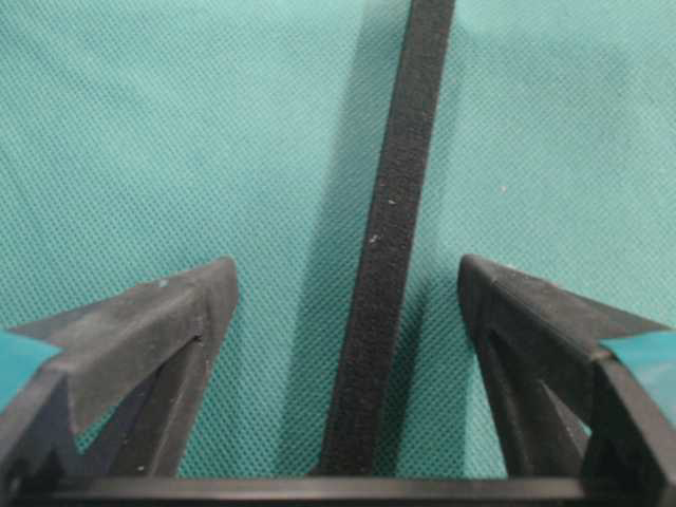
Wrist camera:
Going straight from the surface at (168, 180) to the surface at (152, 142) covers 0.01 meters.
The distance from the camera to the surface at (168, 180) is 0.16 meters.
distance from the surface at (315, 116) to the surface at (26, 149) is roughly 0.07 meters
